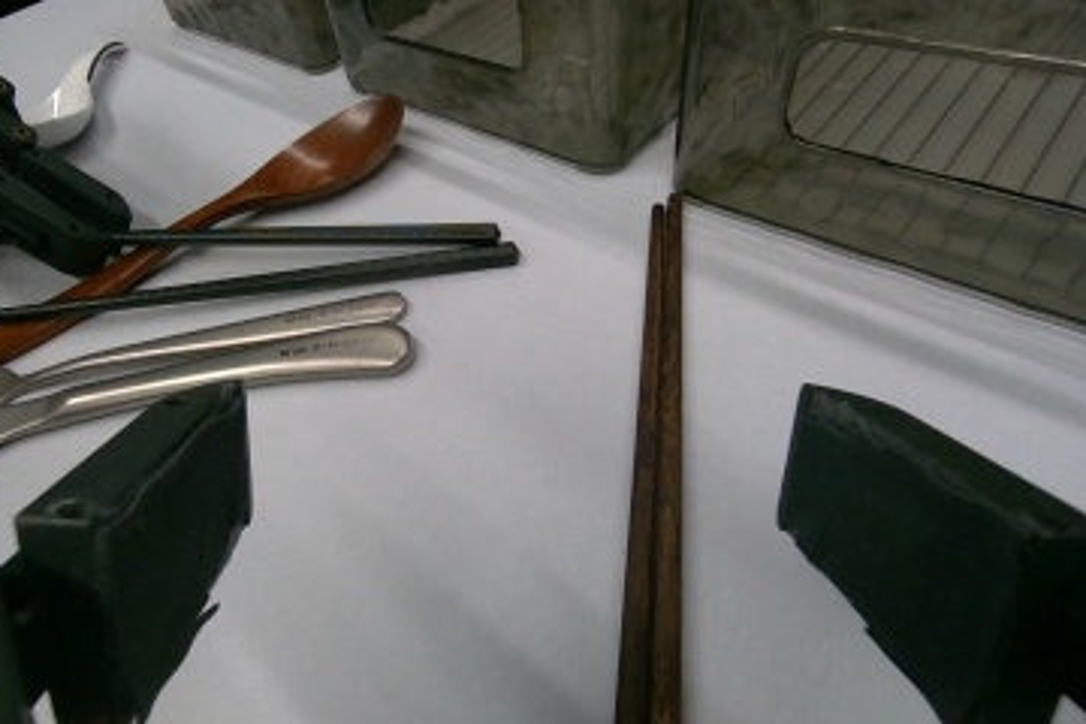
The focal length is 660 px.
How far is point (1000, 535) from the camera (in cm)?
6.2
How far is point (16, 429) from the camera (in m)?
0.199
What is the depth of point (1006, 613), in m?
0.061
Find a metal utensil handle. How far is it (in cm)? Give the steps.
Location: (366, 351)
Endpoints: (54, 399), (412, 345)
Apparent size = sqrt((412 - 54)^2 + (399 - 345)^2) = 362 px
Physical size ≈ 11.3 cm
Distance from the camera = focal length * physical size / apparent size = 660 * 11.3 / 362 = 20.6 cm
